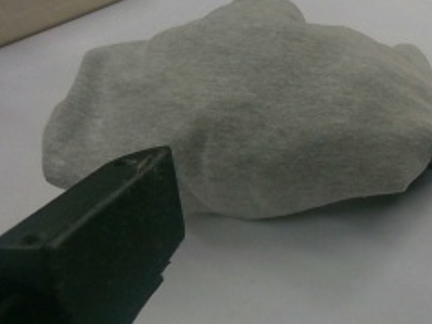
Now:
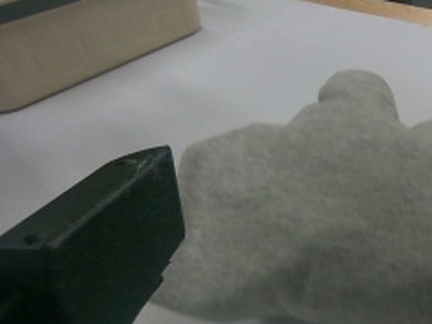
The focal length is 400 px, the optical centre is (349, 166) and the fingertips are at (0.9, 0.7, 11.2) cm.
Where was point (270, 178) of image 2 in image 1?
[166, 66]
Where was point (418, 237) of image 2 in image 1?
[303, 105]
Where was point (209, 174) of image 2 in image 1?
[111, 71]
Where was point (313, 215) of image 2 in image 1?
[206, 91]
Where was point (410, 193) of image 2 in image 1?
[297, 69]
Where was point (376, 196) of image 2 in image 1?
[264, 72]
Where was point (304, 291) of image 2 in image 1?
[202, 163]
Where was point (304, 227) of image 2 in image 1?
[197, 102]
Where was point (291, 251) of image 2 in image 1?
[186, 123]
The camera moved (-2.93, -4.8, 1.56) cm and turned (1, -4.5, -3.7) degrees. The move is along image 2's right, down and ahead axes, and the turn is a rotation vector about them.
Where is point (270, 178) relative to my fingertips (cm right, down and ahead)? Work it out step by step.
Same point in image 1: (166, 66)
Lens distortion: small
Without the rotation = (166, 66) rotated by (-1, 4.5, 3.7) degrees = (210, 66)
Disparity in y = 66 - 178 = -112 px
Pixels from centre = 66 - 166 = -100 px
Depth = (focal length * move down - pixels from centre * move ahead) / disparity = (400 * (-4.8) - (-100) * 1.56) / (-112) = (-1920 - (-156)) / (-112) = -1764 / (-112) = 15.8 cm
Right of the camera = (x - centre x) * depth / focal length = (270 - 349) * 15.8 / 400 = -3.1 cm
Down from the camera = (y - centre y) * depth / focal length = (178 - 166) * 15.8 / 400 = 0.5 cm
From the fingertips = (right, down, depth) - fingertips = (-3.1, 0.5, 15.8) - (0.9, 0.7, 11.2) = (-4.0, -0.2, 4.6) cm
Would the fingertips close on that exact spot? no
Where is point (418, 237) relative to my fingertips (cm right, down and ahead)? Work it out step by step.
Same point in image 1: (303, 105)
Lens distortion: small
Without the rotation = (303, 105) rotated by (-1, 4.5, 3.7) degrees = (338, 111)
Disparity in y = 111 - 237 = -126 px
Pixels from centre = 111 - 166 = -55 px
Depth = (focal length * move down - pixels from centre * move ahead) / disparity = (400 * (-4.8) - (-55) * 1.56) / (-126) = (-1920 - (-85.8)) / (-126) = -1834.2 / (-126) = 14.6 cm
Right of the camera = (x - centre x) * depth / focal length = (418 - 349) * 14.6 / 400 = 2.5 cm
Down from the camera = (y - centre y) * depth / focal length = (237 - 166) * 14.6 / 400 = 2.6 cm
From the fingertips = (right, down, depth) - fingertips = (2.5, 2.6, 14.6) - (0.9, 0.7, 11.2) = (1.6, 1.9, 3.4) cm
Would the fingertips close on that exact spot? no
